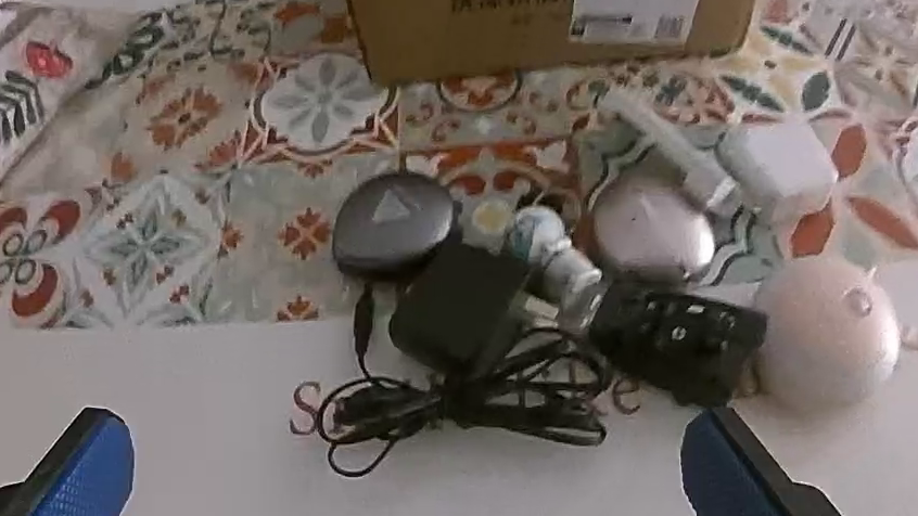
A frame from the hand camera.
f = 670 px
Split the photo with one vertical cut so the round pink lamp at (833,340) and the black remote-like block at (681,330) land in different parts: is the round pink lamp at (833,340) in the right or left part?
Answer: Right
If a banner gradually covered the image from the bottom up, which of the white adapter at (785,167) or the round pink lamp at (833,340) would be hidden first?
Answer: The round pink lamp
If a robot misplaced the round pink lamp at (833,340) onto the dark round puck at (394,221)'s location, which direction in the image fixes it, right or left?
Answer: Right
From the camera's view, the space between the dark round puck at (394,221) and the black remote-like block at (681,330) lies on which side of the black remote-like block at (681,330), right or left?
Answer: Left
